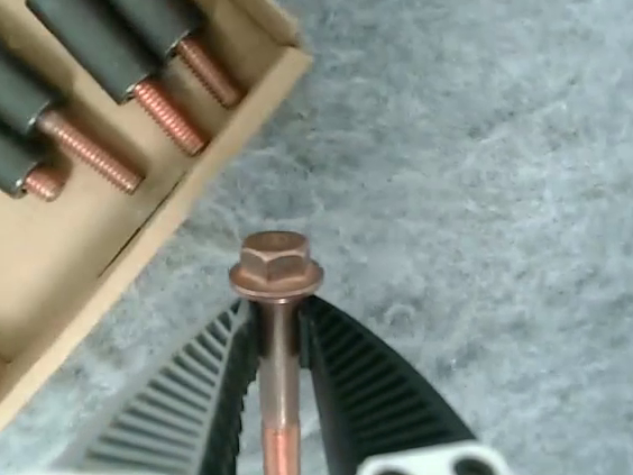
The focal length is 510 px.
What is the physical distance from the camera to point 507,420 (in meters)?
0.203

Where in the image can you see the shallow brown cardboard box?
(191,185)

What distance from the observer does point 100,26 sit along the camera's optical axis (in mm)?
137

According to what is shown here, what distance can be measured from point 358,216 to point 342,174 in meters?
0.015

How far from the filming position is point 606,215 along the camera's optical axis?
0.179m

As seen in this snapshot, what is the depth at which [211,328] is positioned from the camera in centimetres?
11.3

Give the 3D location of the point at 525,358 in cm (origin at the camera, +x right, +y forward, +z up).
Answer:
(8.0, 19.5, -4.6)

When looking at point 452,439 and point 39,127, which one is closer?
point 452,439

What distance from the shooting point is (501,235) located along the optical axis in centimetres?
17.9

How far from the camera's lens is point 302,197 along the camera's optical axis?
171 millimetres

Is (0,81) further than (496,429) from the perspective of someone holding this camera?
No

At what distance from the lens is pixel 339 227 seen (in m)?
0.175

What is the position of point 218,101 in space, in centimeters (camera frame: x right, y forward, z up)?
(-3.0, 15.6, 4.1)

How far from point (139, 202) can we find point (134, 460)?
0.340ft

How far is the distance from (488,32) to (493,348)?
0.111 meters

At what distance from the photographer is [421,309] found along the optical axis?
0.185 meters

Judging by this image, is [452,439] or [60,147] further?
[60,147]

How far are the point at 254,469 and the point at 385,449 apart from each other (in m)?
0.140

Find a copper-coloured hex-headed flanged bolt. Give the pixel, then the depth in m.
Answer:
(280, 373), 0.125 m
